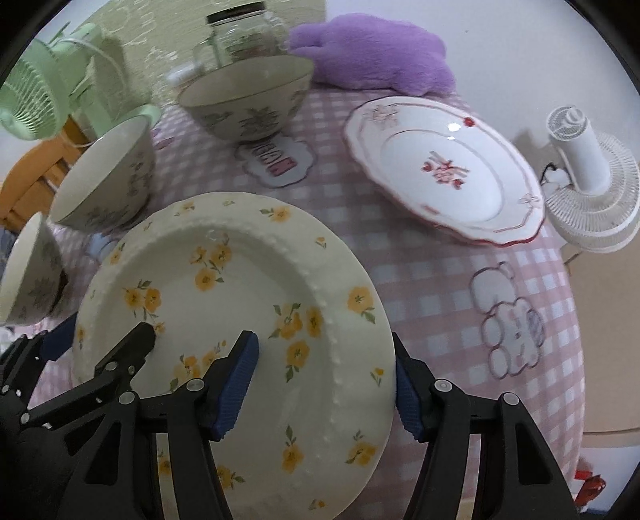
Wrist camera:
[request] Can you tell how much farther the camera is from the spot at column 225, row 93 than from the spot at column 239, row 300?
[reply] 5.3 centimetres farther.
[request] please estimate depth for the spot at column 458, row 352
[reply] The depth is 12.3 centimetres.
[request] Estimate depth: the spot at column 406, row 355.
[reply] Approximately 9.5 centimetres.
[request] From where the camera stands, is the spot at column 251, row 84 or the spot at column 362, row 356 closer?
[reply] The spot at column 362, row 356 is the nearer one.
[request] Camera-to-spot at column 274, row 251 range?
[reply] Its depth is about 12.5 centimetres.
